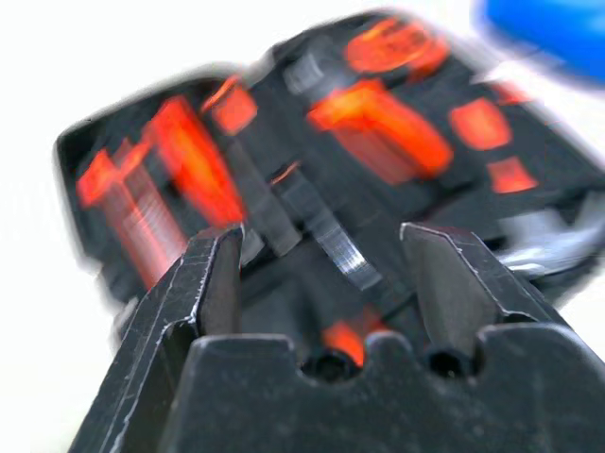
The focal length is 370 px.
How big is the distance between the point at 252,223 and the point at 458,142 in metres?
0.12

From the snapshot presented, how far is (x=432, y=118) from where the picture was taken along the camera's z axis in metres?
0.22

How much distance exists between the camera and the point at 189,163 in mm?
208

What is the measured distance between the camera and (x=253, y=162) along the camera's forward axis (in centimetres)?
21.3

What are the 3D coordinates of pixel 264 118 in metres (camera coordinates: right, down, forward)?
(-0.021, -0.066, 0.228)

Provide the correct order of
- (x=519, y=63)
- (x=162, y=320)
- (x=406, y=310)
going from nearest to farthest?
(x=162, y=320) < (x=406, y=310) < (x=519, y=63)

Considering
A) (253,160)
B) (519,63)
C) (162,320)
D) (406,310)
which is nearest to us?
(162,320)

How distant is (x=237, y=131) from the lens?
22.5 centimetres

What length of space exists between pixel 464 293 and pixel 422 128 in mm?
163

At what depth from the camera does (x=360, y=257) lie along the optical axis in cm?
18.6

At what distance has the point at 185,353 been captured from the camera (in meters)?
0.06

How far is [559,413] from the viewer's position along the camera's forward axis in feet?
0.15

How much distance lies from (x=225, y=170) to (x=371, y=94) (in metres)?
0.10

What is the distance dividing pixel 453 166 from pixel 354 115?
0.06m

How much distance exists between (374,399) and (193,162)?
0.18 m

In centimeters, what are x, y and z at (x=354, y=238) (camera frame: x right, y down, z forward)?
(2.9, 0.6, 19.1)

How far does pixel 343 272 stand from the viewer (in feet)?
0.60

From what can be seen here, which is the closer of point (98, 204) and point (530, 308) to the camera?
point (530, 308)

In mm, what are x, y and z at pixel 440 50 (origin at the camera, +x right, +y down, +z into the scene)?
(95, -117, 247)

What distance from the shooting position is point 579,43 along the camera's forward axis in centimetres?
23.7

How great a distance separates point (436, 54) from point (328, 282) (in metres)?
0.17

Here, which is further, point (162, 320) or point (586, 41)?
point (586, 41)

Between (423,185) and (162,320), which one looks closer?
(162,320)
